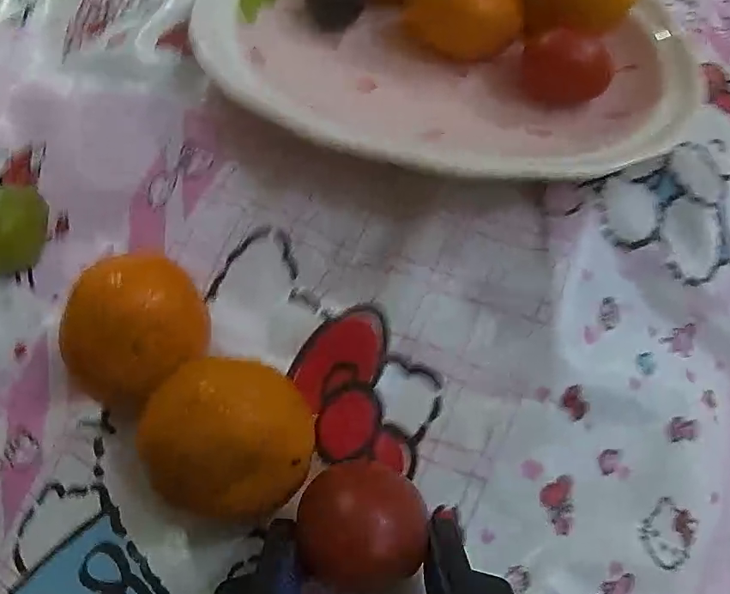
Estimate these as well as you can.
how far away is the surface at (634, 22) from the camera in this shot
Answer in centimetres. Round it. Write numbers in words.
Nineteen centimetres
What's the distance from my viewpoint to the red tomato located at (361, 524) (centimetres)? Round it. Write numbers in words.
Ten centimetres
Does the camera see the surface at (115, 137) at a greater distance than the surface at (611, 530)? (Y/N)
Y
How far off is the surface at (299, 155) from the red tomato located at (361, 524) (centimetres)? Round it. Write numbers in words.
Twelve centimetres
What's the depth of the surface at (141, 380) in this frame (centimetres)? Round it. Write numbers in words.
Twelve centimetres
Report the depth value at the surface at (299, 155). Answer in centimetres. Round it. Write numbers in words.
Seventeen centimetres
